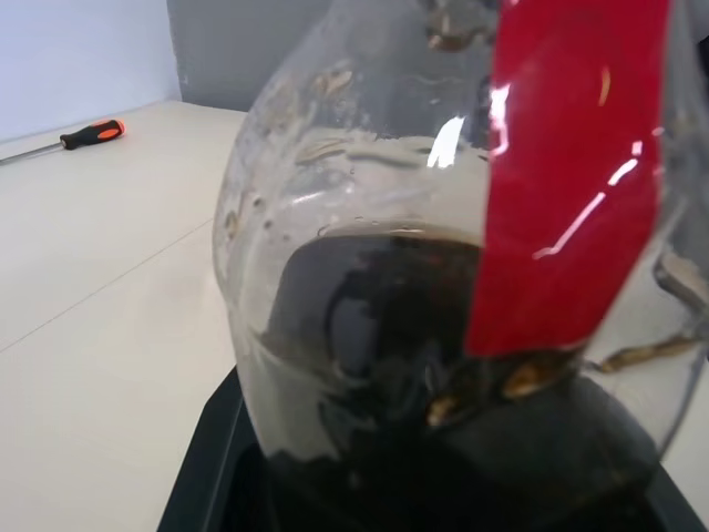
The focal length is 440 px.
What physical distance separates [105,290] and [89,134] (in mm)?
392

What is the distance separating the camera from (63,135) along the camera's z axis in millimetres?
565

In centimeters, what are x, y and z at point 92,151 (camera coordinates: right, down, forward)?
(-32.2, -14.7, 53.0)

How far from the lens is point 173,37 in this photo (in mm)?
863

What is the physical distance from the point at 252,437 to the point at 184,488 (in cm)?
1.1

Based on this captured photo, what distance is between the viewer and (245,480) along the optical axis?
0.061 meters

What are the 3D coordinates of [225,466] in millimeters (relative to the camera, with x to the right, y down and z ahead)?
(-18, 27, 61)

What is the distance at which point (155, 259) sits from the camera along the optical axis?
0.307 meters

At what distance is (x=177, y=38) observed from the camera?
871mm

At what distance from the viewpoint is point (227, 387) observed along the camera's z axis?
75mm

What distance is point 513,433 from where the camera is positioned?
0.075m

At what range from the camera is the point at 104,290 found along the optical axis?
10.81 inches

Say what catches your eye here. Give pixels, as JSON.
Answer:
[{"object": "bottle", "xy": [443, 278]}]
